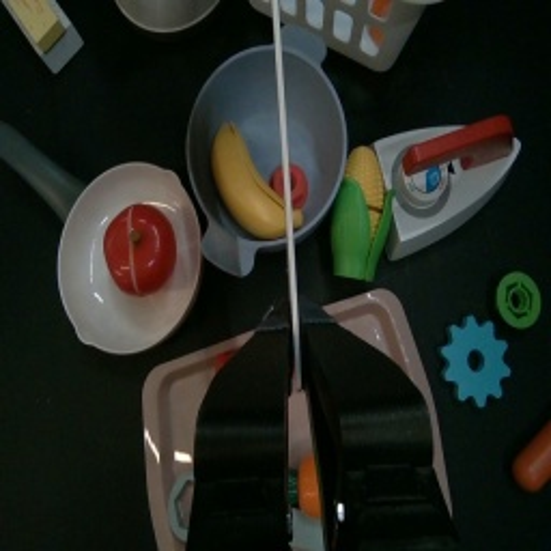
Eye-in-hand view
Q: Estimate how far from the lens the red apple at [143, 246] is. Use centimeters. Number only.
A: 26.0
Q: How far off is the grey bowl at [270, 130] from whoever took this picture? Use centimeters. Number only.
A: 31.2
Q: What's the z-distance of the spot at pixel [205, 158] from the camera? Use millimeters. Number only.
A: 285
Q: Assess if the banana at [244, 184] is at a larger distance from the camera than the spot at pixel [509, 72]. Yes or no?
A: No
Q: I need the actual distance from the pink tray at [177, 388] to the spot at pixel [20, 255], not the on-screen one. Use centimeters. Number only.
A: 17.9
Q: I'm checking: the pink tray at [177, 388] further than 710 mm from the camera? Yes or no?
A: No
